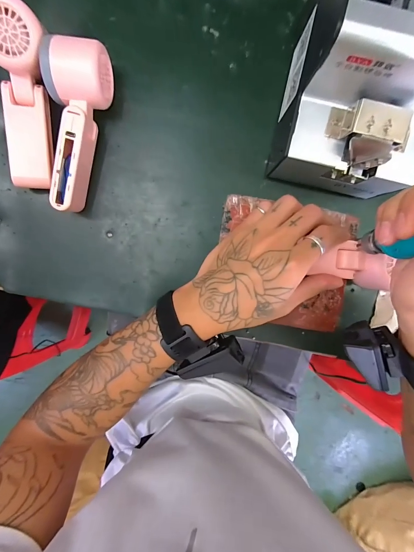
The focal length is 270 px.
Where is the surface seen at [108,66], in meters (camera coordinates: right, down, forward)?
(-0.103, -0.220, 0.287)

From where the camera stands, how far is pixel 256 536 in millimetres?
236

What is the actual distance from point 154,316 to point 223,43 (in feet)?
1.021

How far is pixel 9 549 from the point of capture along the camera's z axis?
205mm

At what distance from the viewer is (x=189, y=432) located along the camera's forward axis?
336mm

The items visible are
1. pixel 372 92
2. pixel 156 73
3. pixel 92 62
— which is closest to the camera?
pixel 372 92

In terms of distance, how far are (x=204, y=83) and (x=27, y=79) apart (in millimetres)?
182

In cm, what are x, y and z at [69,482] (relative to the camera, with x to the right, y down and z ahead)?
(-13.5, 20.3, 26.8)

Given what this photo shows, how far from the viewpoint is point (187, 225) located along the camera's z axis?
329 millimetres

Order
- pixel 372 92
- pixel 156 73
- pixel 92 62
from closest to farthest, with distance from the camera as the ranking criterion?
pixel 372 92 → pixel 92 62 → pixel 156 73

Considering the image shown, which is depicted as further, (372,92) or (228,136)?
(228,136)

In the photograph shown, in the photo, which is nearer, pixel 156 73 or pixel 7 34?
pixel 7 34

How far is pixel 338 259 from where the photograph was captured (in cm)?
27.9

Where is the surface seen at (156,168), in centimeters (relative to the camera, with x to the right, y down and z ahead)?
(-6.0, -12.7, 32.1)

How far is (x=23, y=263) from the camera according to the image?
326mm

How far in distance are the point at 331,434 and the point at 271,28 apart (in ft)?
4.411

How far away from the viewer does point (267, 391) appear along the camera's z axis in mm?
464

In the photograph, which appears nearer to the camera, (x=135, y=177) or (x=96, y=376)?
(x=96, y=376)

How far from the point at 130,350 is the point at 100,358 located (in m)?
0.038

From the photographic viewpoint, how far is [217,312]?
247mm

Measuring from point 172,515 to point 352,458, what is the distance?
3.959ft

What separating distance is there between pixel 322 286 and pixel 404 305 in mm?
77

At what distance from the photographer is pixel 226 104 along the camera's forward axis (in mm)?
319
